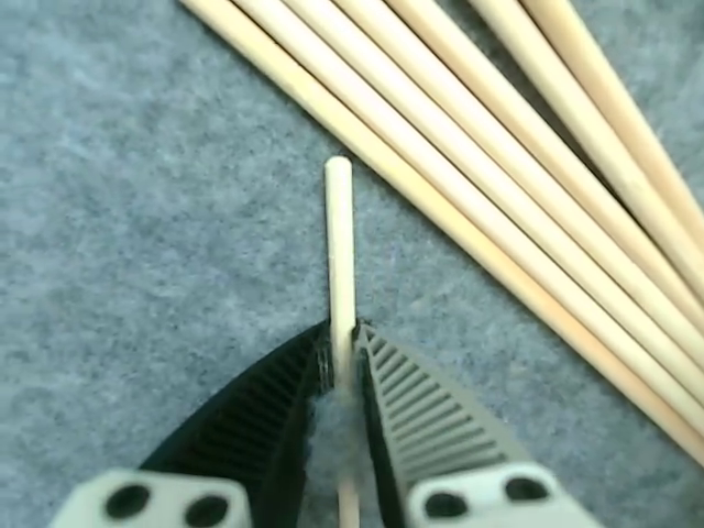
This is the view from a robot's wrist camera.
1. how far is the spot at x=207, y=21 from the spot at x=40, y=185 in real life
5 cm
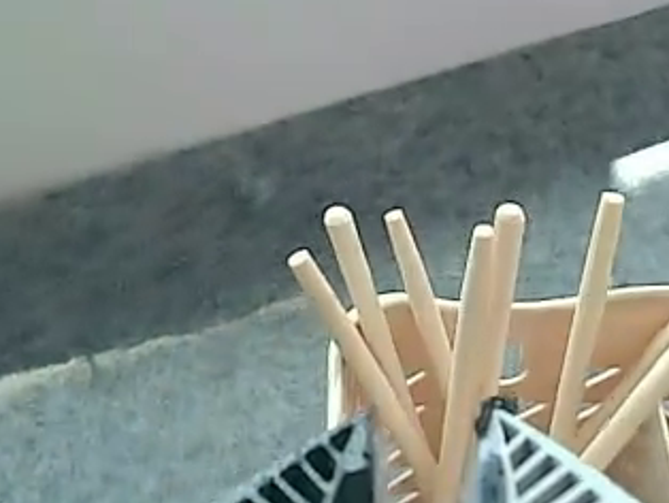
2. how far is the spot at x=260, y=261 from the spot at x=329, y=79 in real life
11 cm
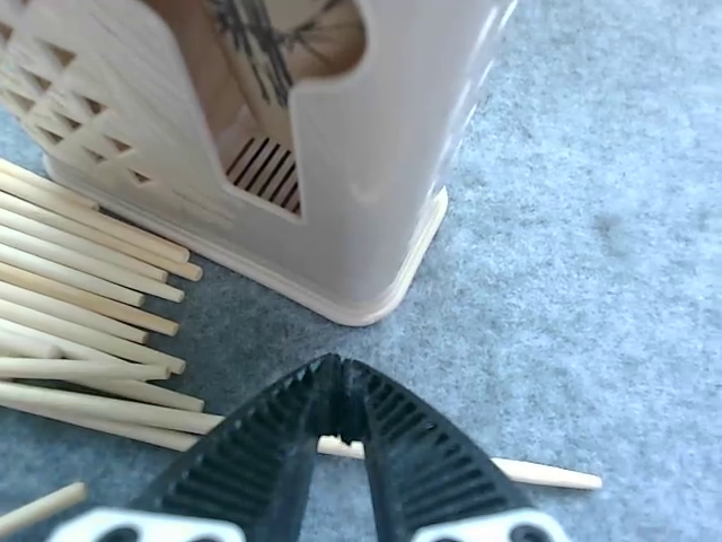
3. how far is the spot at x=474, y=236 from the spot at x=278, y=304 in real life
8 cm
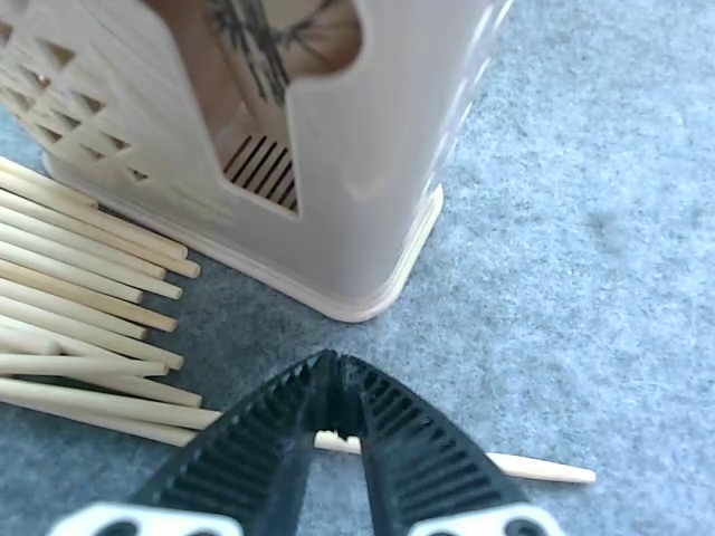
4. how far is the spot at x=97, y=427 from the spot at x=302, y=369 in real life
8 cm
